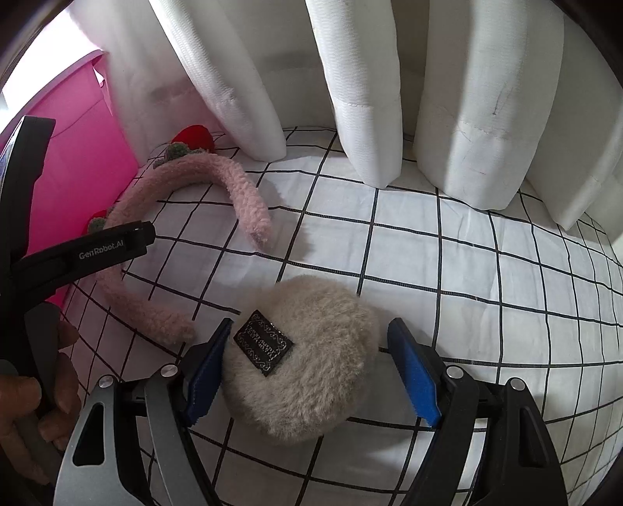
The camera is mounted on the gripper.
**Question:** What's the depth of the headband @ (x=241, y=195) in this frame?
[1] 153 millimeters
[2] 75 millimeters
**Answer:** 1

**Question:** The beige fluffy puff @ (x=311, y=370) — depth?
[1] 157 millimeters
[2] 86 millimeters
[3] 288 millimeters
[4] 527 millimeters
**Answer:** 2

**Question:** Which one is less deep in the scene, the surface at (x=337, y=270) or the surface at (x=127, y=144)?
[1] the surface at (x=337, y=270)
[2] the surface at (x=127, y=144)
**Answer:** 1

